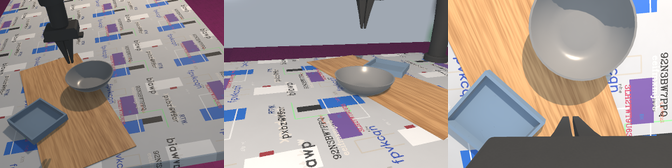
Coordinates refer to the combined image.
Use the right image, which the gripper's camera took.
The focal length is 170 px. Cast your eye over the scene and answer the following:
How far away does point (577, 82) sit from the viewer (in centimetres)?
28.5

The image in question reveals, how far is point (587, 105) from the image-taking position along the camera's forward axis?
292 mm

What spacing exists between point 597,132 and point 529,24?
0.20 meters

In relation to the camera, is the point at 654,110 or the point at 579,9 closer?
the point at 579,9

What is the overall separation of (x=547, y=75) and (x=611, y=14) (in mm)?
133

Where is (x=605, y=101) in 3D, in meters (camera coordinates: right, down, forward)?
(0.076, 0.029, 0.291)

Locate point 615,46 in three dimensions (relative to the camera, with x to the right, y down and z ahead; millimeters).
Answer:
(82, -56, 258)

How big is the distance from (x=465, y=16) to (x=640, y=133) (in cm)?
34.5

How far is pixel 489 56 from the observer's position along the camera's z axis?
0.28 m

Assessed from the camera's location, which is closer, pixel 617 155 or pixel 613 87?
pixel 617 155

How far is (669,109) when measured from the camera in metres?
0.29

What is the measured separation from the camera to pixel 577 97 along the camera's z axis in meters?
0.29

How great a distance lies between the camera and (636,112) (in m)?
0.30

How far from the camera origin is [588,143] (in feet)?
0.20

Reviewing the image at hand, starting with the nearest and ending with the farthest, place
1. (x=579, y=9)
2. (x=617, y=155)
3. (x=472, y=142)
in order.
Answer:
(x=617, y=155) → (x=579, y=9) → (x=472, y=142)

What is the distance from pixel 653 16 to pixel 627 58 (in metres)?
0.07

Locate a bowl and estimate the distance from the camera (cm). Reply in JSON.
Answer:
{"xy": [582, 35], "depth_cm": 26.9}

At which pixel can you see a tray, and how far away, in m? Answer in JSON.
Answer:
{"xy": [492, 112], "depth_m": 0.290}

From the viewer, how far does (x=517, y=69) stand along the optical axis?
0.28m
